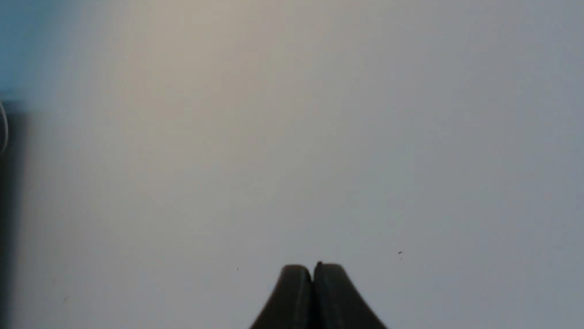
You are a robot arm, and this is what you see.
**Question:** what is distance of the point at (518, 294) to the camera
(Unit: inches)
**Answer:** Approx. 8.9 inches.

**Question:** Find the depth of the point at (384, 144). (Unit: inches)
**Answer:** Approx. 10.2 inches.

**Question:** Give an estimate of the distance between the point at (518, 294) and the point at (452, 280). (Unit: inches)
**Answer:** Approx. 1.1 inches.

